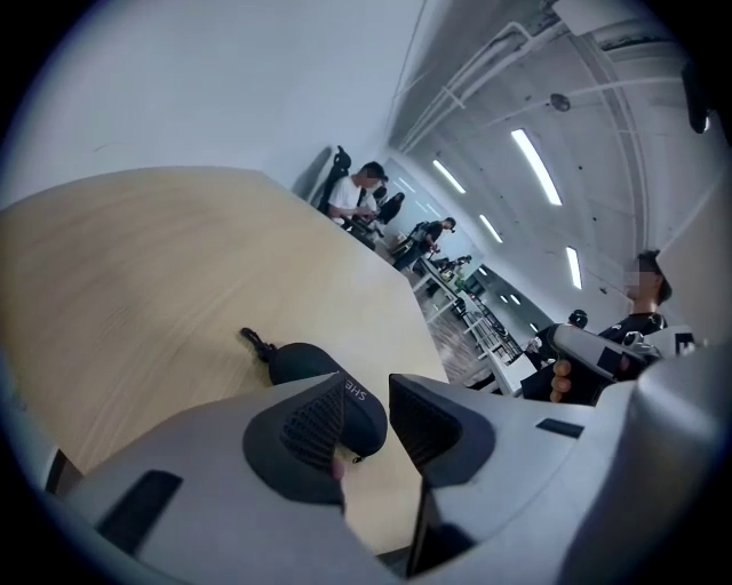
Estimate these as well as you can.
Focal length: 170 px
### Is the surface at (217, 218) nearer to the point the photo was taken from than the case located at (287, 359)? (Y/N)
N

### What's the camera's distance to the surface at (216, 189) in inches? A rough figure will do. Number only.
14

### the surface at (347, 266) vs the surface at (410, 338), which is further away
surface at (347, 266)

### Along the viewing direction, how far away is the surface at (347, 155) in inches? A rough figure will do. Number only.
54

### How much distance separates the camera from the surface at (213, 357) in inches? A rough figure will do. Number only.
6

### What's the distance to the surface at (403, 361) from the camera position in inches? A rough figure will do. Number only.
15

